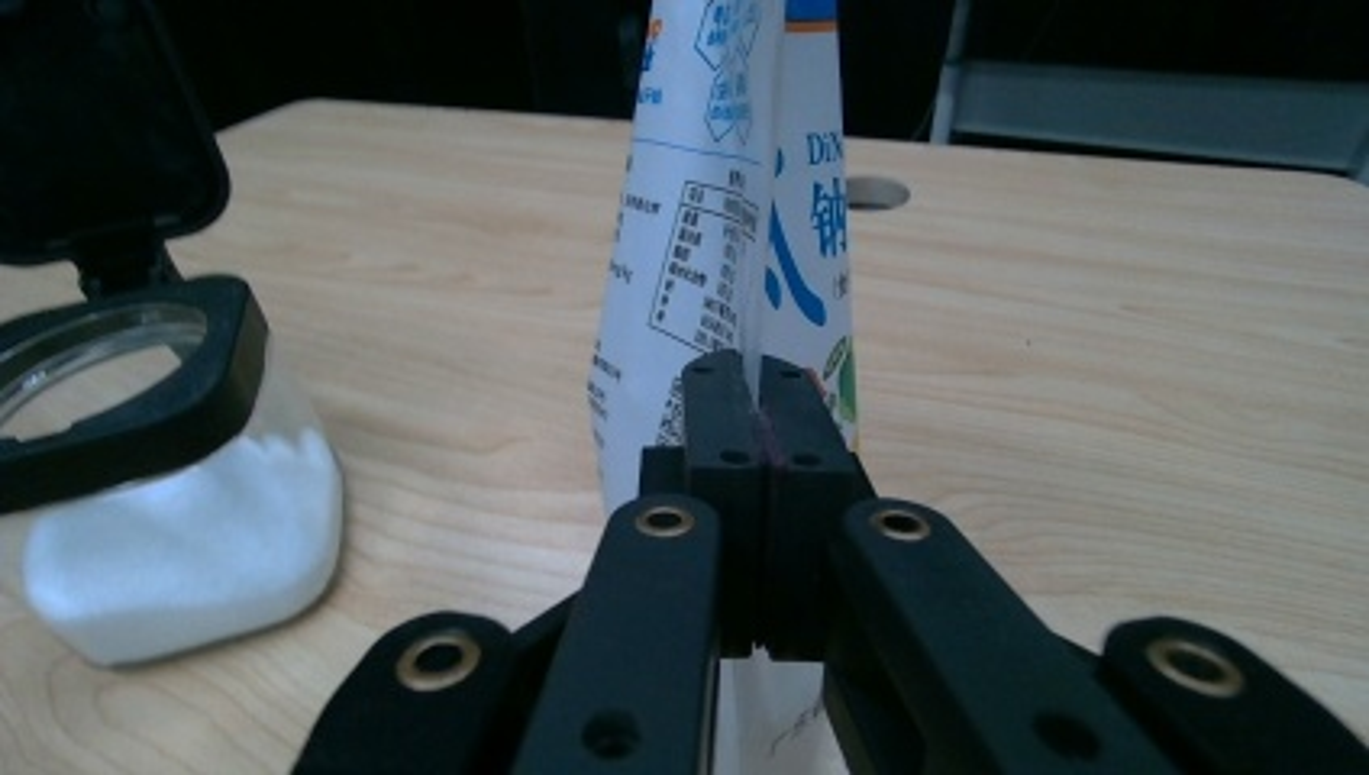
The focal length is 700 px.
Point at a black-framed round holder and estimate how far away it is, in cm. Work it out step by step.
Position in the image: (159, 524)
Endpoints: (171, 56), (171, 653)
Apparent span = 653 − 56 = 597 px
Physical span ≈ 16.8 cm
Depth = focal length × physical span ÷ apparent span = 700 × 16.8 ÷ 597 = 19.7 cm
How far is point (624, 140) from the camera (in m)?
0.504
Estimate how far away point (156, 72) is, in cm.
19.6
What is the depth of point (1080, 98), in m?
1.355
